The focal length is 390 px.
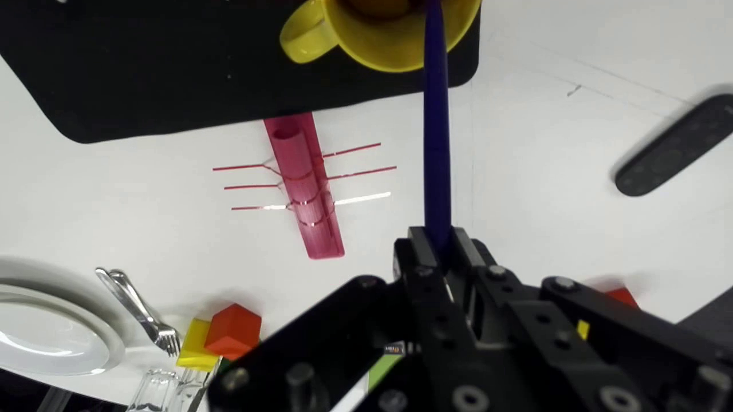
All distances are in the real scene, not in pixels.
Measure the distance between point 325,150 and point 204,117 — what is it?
11.0 centimetres

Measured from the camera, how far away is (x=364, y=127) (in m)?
0.356

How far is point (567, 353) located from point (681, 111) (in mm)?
381

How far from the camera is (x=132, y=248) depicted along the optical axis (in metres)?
0.457

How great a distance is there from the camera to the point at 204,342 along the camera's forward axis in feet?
1.754

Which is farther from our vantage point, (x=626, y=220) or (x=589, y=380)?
(x=626, y=220)

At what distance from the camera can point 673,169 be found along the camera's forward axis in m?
0.383

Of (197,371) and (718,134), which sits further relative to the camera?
(197,371)

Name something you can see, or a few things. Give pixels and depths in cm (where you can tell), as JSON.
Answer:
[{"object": "pink holder", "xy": [304, 188], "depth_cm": 37.0}, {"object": "slim dark blue pen", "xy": [437, 143]}]

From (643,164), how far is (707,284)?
278 millimetres

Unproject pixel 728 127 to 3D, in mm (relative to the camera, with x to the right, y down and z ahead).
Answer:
(329, -70, 351)

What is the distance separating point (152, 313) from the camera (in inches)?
21.44

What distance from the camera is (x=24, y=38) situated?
0.975 ft

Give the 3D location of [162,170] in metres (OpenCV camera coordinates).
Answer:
(-0.194, -0.035, 0.384)

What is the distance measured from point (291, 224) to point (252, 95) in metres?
0.157

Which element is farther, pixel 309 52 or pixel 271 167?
pixel 271 167

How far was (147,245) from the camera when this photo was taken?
1.492ft

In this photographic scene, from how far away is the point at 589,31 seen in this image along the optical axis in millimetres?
303
